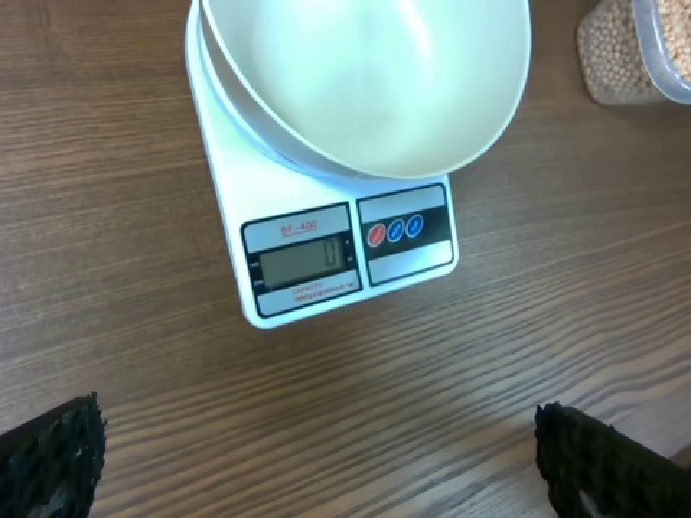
Fingertips to the scale seen at [338, 238], what's the distance? Roughly is fine. Say it as you would aloud.
Nineteen centimetres
